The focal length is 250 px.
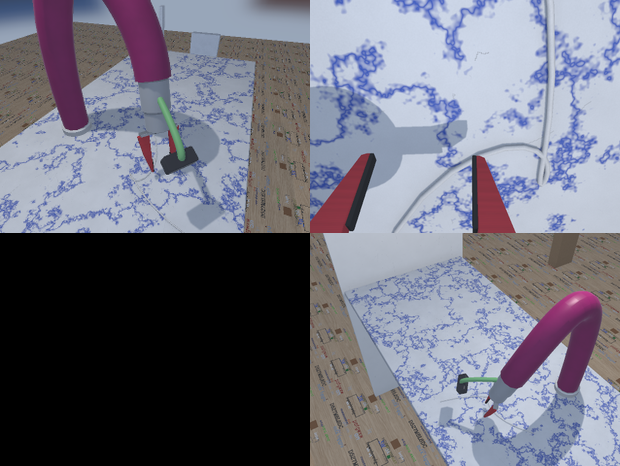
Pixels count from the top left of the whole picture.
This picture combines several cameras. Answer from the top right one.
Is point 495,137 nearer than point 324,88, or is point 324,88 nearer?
point 324,88

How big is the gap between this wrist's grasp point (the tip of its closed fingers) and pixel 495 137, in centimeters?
4.6

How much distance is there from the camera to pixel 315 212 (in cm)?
16.3

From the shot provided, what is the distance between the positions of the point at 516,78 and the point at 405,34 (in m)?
0.060

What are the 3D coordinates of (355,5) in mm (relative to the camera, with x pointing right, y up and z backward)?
(-49, 49, -112)

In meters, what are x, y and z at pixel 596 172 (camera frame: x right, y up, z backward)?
(0.086, -0.037, -0.165)

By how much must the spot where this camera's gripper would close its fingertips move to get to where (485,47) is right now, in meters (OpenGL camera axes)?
(0.031, 0.054, -0.001)

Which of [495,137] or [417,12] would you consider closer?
[417,12]

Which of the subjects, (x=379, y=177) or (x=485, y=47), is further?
(x=379, y=177)

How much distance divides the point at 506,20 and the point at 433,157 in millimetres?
86

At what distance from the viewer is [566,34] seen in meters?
0.124

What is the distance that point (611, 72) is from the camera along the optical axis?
13.5cm

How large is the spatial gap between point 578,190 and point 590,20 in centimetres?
10.9

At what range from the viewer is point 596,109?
14.4 cm

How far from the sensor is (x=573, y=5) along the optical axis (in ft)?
0.388

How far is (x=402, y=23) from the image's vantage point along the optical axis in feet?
0.382

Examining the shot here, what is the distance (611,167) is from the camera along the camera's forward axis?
164 millimetres

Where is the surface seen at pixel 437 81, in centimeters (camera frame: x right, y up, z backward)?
(-1.4, 1.8, -13.0)

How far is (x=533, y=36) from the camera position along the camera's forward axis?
123 mm

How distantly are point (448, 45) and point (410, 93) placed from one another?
0.032m

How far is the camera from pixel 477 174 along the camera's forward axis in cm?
11.3

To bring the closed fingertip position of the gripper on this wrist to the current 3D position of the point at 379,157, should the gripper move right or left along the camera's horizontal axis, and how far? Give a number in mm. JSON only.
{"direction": "left", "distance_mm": 30}

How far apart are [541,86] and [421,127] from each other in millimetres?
70

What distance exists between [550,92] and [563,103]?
14 millimetres
